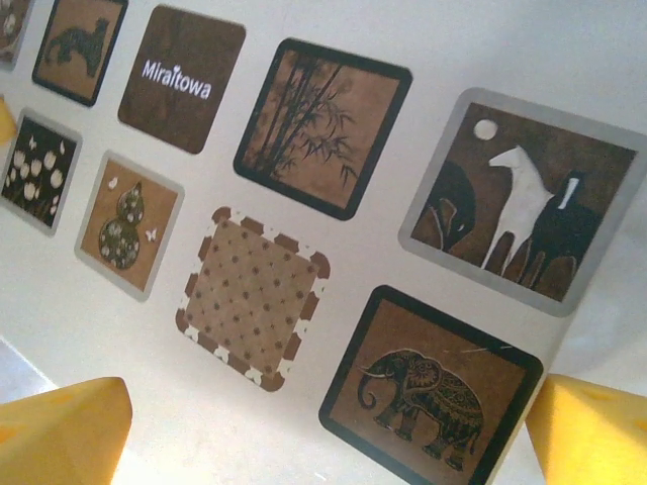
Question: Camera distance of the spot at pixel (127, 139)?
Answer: 13.3 cm

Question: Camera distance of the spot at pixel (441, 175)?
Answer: 9.8 cm

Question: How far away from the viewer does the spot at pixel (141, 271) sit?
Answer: 12.8 cm

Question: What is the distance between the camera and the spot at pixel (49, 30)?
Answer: 14.6 cm

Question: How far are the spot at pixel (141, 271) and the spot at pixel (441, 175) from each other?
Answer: 9.7 cm

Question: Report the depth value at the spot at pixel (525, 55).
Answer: 9.4 cm

